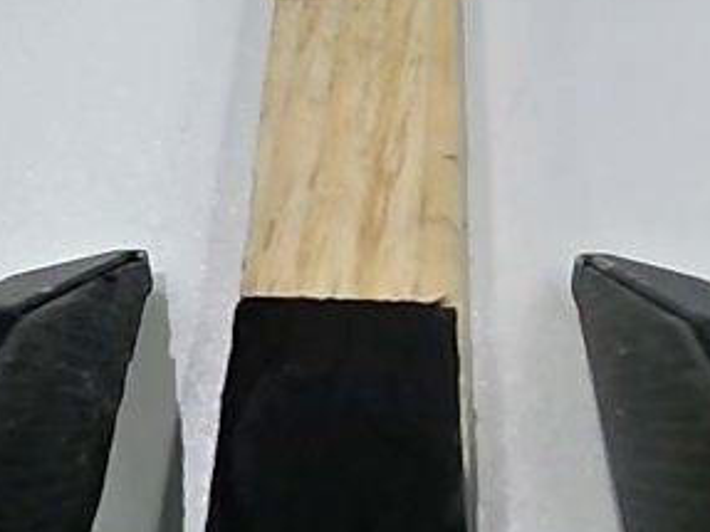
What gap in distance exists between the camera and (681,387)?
71mm

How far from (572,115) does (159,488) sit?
0.081 metres

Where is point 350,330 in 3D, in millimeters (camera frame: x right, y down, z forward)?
(-1, 7, 85)

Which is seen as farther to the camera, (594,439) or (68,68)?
(68,68)

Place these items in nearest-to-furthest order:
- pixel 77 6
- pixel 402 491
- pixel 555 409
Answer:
pixel 402 491, pixel 555 409, pixel 77 6

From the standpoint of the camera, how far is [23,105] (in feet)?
0.396

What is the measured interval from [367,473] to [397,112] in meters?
0.046

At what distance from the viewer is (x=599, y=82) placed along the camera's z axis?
11.7cm

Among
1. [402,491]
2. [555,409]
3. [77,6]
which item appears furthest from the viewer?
[77,6]

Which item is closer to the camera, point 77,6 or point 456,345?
point 456,345

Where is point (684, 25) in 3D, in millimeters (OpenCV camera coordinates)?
(54, -39, 120)

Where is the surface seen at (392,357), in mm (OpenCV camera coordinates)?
(4, 10, 83)

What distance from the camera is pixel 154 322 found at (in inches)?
4.26

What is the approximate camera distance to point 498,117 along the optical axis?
11.7 cm

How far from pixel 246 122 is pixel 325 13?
0.077ft

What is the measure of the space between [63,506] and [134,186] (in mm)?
51

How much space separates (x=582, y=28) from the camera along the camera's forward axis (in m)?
0.121

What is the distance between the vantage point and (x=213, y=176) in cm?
11.6

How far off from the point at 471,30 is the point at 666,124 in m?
0.035

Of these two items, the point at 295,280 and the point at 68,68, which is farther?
the point at 68,68

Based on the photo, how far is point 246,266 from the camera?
0.294 ft

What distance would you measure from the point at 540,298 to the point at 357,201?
0.105 ft

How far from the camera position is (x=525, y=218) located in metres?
0.110
